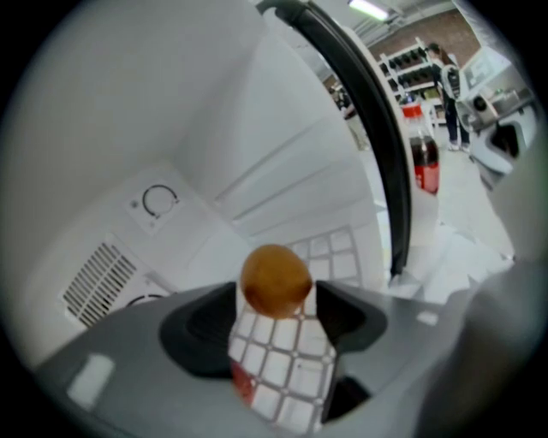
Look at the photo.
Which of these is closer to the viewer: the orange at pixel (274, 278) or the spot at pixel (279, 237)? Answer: The orange at pixel (274, 278).
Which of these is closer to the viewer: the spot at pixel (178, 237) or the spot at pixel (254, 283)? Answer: The spot at pixel (254, 283).
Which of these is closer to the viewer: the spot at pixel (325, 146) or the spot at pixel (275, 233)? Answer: The spot at pixel (325, 146).
